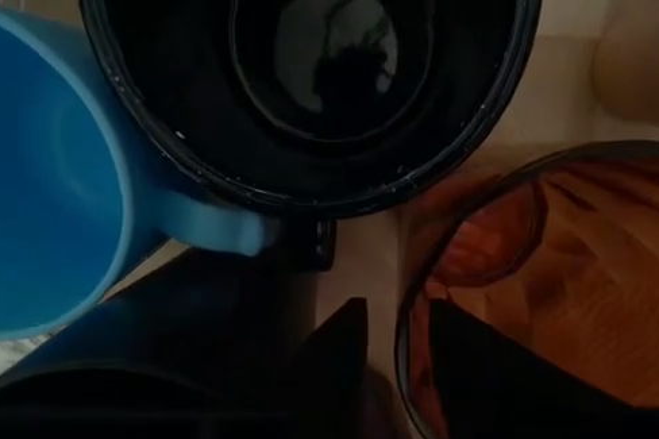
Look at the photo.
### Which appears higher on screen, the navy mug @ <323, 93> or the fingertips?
The navy mug @ <323, 93> is higher in the camera image.

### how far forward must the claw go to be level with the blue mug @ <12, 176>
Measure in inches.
About 2.3 inches, forward only.

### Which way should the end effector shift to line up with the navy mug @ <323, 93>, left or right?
I'd say left.

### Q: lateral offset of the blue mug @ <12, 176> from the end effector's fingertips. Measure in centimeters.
13.8 centimeters to the left to line up with the blue mug @ <12, 176>.

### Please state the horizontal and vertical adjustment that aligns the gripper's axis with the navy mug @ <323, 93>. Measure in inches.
The alignment correction needed for the navy mug @ <323, 93> in the tool frame is 1.1 inches to the left and 2.1 inches up.

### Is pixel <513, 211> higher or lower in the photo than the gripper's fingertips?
Pixel <513, 211> is higher in the photo.

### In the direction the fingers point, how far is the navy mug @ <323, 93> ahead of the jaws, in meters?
0.098 meters forward.

